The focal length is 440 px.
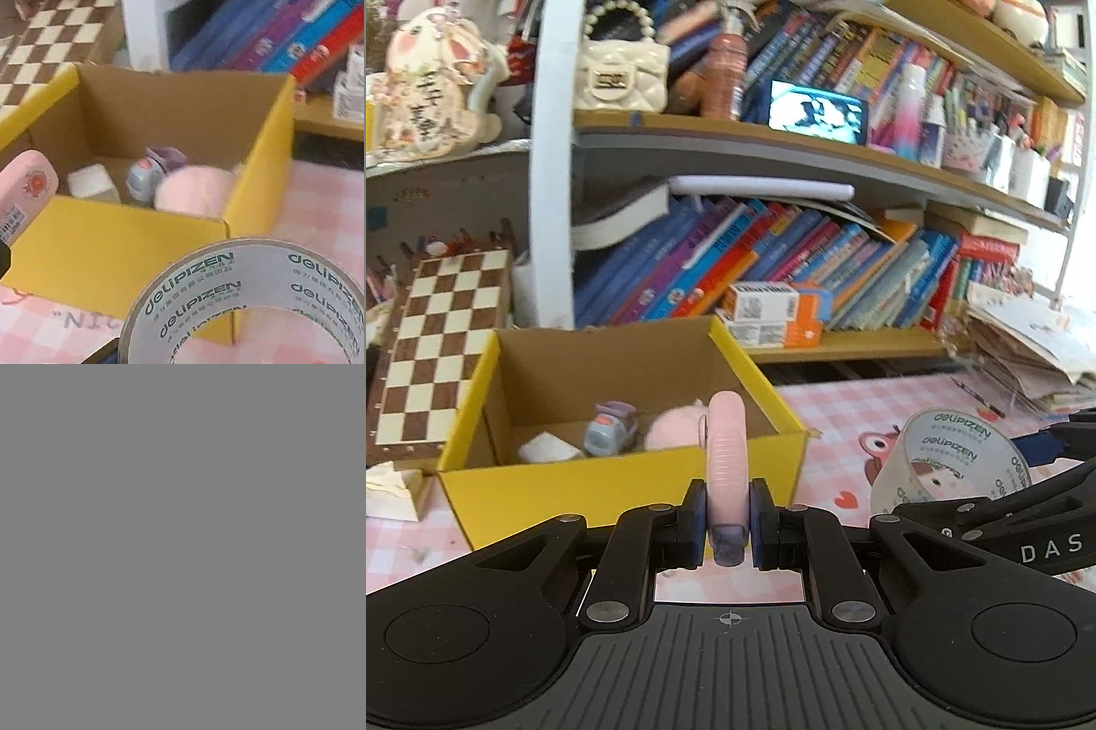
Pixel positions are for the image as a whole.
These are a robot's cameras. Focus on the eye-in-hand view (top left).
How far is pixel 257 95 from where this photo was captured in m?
0.415

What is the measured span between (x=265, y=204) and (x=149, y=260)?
0.111 meters

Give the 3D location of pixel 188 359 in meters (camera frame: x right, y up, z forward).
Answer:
(0.002, -0.126, 0.303)

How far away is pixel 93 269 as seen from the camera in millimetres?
306

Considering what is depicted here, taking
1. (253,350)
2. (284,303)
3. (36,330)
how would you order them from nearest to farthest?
(284,303) → (253,350) → (36,330)

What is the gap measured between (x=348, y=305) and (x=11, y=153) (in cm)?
35.1

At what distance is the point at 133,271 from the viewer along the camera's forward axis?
0.954 ft

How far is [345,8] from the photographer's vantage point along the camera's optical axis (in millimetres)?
458

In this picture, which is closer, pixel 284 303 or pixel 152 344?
pixel 152 344

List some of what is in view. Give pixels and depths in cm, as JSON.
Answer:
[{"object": "tape roll", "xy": [252, 357], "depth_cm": 29.9}, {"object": "yellow box", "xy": [121, 224], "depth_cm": 26.8}]

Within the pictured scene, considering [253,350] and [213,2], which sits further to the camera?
[213,2]

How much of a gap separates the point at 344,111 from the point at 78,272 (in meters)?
0.328

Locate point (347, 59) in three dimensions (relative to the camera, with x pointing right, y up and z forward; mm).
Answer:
(183, 145, 477)

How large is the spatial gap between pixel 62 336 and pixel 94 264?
3.04 inches

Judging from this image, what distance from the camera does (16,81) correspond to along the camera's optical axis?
52.2 cm

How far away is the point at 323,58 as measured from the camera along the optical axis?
0.499 meters

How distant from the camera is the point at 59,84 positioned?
0.452m

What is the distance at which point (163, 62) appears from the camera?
1.633 ft
